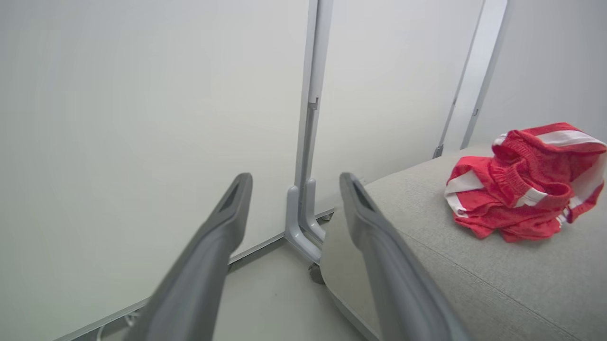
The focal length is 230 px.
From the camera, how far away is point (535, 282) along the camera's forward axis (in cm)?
28.5

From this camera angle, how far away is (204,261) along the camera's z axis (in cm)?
6.5

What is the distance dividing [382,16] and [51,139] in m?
0.829

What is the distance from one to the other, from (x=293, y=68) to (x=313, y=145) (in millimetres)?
236

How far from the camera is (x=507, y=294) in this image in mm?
284

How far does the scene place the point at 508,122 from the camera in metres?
1.093

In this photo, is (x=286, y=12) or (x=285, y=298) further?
(x=285, y=298)

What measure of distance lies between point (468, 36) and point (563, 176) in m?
1.067

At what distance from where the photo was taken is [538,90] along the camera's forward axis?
3.206 ft

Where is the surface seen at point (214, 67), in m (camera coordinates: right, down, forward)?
(-0.171, -0.186, 0.448)

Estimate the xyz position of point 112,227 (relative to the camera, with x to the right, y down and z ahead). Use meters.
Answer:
(-0.355, 0.121, 0.421)

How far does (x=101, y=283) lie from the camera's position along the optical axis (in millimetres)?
438

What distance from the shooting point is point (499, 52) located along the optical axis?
3.483 feet

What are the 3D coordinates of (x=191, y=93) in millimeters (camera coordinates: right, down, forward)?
(-210, -132, 438)

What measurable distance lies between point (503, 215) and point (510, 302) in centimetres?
12.5

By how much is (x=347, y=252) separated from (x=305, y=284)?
0.919 feet

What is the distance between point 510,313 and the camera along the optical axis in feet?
0.895

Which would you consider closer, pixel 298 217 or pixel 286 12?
pixel 286 12

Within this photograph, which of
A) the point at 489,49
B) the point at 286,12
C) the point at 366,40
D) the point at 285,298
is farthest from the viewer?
the point at 489,49

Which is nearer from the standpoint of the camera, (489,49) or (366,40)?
(366,40)

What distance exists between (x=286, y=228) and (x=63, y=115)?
1.958ft

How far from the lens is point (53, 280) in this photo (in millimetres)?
382

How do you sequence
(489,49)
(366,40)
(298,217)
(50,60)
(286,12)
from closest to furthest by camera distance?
(50,60) → (286,12) → (366,40) → (298,217) → (489,49)
